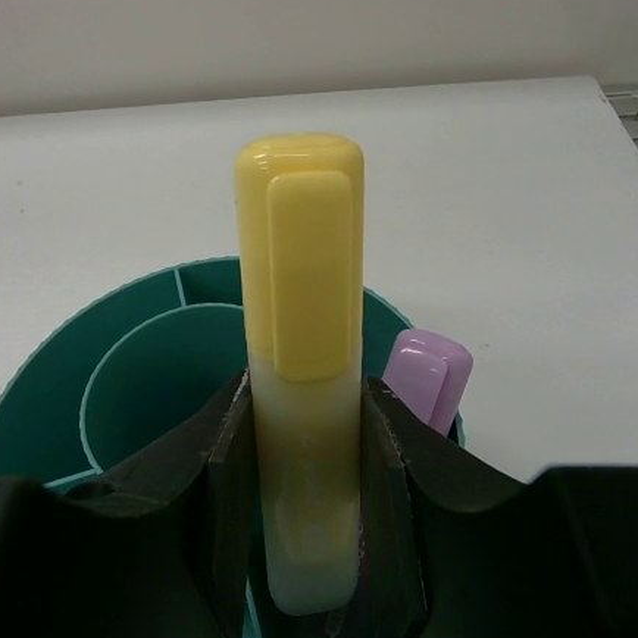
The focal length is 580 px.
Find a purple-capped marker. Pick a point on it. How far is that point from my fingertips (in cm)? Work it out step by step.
Where the fingertips would meet: pixel (306, 386), depth ≈ 14.9 cm
Purple-capped marker: pixel (427, 374), depth ≈ 15.0 cm
Forward = object depth - fingertip depth = 15.0 - 14.9 = 0.1 cm
Right of the fingertips ≈ 3.1 cm
Down from the fingertips ≈ -0.3 cm
Distance = sqrt(forward^2 + right^2 + down^2) = sqrt(0.1^2 + 3.1^2 + (-0.3)^2) = 3.1 cm
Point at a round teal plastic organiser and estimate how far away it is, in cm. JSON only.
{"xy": [33, 396], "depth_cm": 19.6}
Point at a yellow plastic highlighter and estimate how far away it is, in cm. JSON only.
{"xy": [300, 263], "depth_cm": 10.2}
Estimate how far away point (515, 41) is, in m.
0.440
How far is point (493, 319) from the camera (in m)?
0.308
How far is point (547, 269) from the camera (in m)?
0.327
